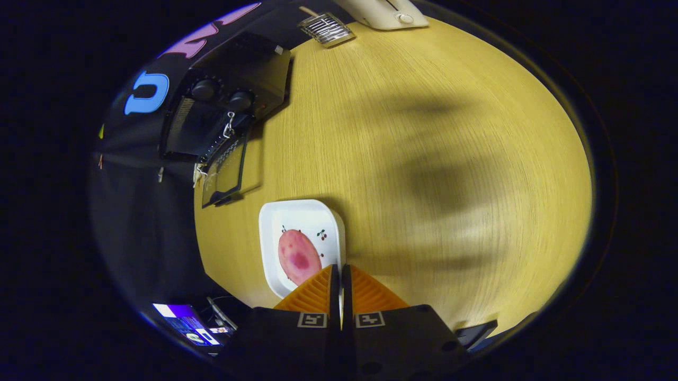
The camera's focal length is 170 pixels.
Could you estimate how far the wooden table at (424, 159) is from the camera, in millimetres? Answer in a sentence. The wooden table at (424, 159) has a depth from the camera of 138 millimetres.
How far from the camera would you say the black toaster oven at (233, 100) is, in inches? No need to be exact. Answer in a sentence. The estimated depth of the black toaster oven at (233, 100) from the camera is 6 inches.
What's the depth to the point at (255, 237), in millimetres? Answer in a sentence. In camera coordinates, the point at (255, 237) has a depth of 264 millimetres.
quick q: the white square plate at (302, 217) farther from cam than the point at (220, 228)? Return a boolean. false
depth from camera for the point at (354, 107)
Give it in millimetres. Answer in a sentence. The camera is separated from the point at (354, 107) by 173 millimetres.
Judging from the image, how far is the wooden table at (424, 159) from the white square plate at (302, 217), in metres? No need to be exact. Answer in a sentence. From the wooden table at (424, 159) to the white square plate at (302, 217) it is 0.14 metres.
